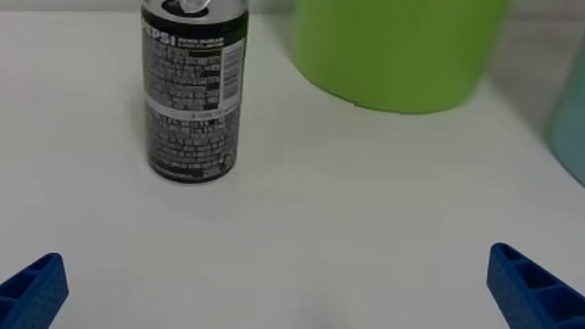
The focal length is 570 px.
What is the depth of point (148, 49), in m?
0.273
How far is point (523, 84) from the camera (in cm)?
45.2
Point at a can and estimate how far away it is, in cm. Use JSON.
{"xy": [194, 40], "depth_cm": 26.0}
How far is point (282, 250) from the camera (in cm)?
28.0
